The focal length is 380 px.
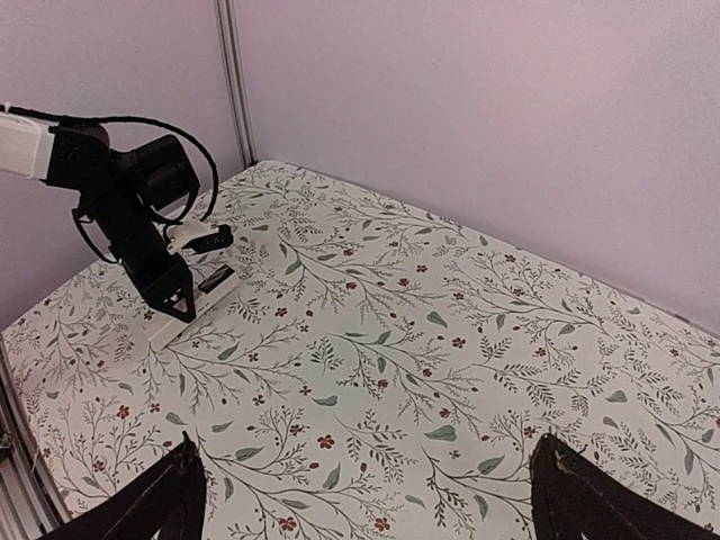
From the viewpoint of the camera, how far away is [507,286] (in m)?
0.528

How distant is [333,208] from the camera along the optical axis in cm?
69.7

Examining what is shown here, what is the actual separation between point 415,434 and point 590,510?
33.2 centimetres

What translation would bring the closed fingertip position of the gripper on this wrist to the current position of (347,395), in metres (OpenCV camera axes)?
(-0.017, 0.089, 0.317)

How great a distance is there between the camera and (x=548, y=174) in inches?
20.10

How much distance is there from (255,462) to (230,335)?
0.598ft

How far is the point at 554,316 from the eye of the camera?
18.86 inches

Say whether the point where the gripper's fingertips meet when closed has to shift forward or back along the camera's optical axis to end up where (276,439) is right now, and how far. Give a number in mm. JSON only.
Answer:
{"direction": "forward", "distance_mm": 277}

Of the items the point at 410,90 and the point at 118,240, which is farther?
the point at 410,90

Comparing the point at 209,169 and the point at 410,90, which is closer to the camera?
the point at 410,90

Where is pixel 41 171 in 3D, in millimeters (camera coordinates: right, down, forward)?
(-300, -90, 265)

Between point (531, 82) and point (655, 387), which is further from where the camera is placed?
point (531, 82)

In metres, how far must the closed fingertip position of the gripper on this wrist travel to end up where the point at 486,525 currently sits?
0.297

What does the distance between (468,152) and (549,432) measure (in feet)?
1.384

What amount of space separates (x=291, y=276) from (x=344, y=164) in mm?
296

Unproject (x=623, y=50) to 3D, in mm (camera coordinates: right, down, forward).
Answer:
(324, -268, 345)

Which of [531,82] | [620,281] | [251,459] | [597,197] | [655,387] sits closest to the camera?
[251,459]

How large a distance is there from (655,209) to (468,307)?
310 millimetres

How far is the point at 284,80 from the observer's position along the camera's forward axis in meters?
0.711

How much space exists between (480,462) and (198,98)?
83.6cm

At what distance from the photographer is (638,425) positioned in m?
0.343

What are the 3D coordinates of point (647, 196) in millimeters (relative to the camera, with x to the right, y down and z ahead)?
(397, -99, 426)

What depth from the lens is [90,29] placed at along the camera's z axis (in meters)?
0.469

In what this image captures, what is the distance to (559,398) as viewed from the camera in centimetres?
38.6

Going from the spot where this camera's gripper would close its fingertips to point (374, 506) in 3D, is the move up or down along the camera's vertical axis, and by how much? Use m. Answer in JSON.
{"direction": "down", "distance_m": 0.173}

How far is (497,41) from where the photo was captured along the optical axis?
441 mm

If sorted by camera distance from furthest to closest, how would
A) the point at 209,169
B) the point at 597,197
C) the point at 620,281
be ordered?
the point at 209,169
the point at 620,281
the point at 597,197
